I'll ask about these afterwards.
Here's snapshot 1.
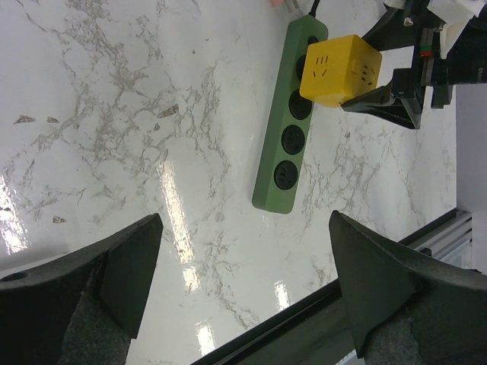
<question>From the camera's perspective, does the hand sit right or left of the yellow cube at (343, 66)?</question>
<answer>left</answer>
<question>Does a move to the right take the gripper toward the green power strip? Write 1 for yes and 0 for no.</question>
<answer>1</answer>
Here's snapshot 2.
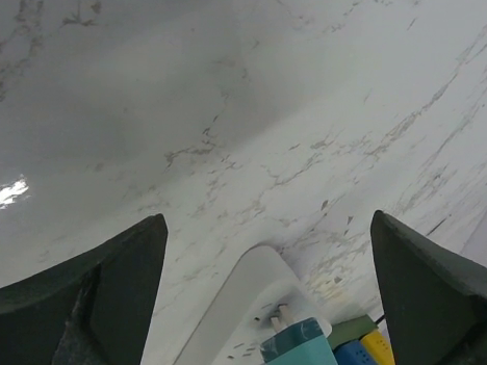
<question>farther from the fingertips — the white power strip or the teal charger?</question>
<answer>white power strip</answer>
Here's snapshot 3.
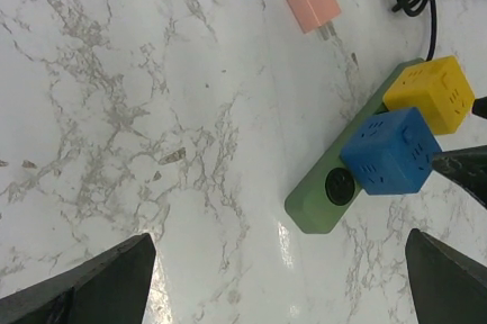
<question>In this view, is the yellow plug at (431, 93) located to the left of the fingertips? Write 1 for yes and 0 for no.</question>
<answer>0</answer>
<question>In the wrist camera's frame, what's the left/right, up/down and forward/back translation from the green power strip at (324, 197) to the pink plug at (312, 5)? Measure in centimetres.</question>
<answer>left 1.1, up 18.5 and forward 0.4</answer>
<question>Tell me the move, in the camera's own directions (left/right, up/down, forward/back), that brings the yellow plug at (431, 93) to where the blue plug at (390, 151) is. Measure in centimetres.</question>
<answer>left 4.8, down 5.8 and back 3.7</answer>
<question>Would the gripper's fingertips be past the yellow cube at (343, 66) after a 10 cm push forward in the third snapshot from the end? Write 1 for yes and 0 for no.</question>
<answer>0</answer>
